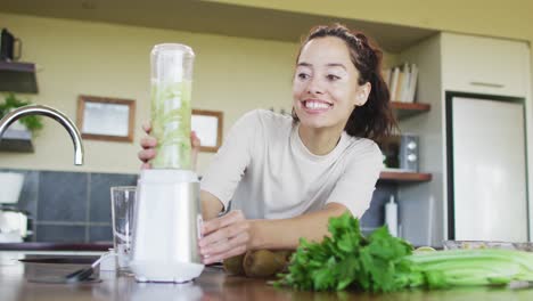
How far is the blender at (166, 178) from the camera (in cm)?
93.5
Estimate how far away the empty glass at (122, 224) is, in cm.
109.4
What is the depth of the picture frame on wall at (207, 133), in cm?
364.8
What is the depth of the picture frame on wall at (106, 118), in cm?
349.6
